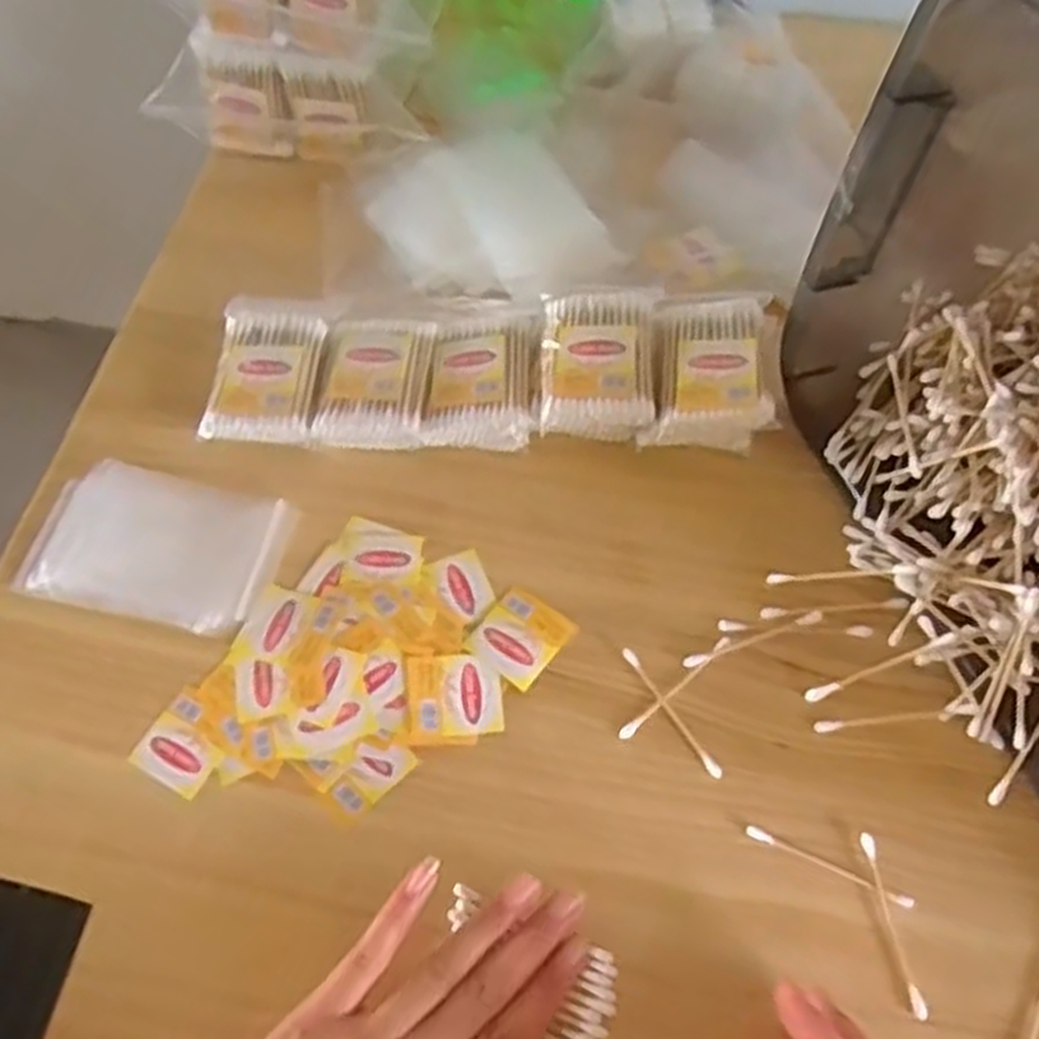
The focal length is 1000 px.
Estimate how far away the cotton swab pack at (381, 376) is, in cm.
54.2
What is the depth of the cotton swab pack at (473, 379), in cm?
53.7
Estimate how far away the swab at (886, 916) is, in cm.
41.7
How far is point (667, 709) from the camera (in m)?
0.46
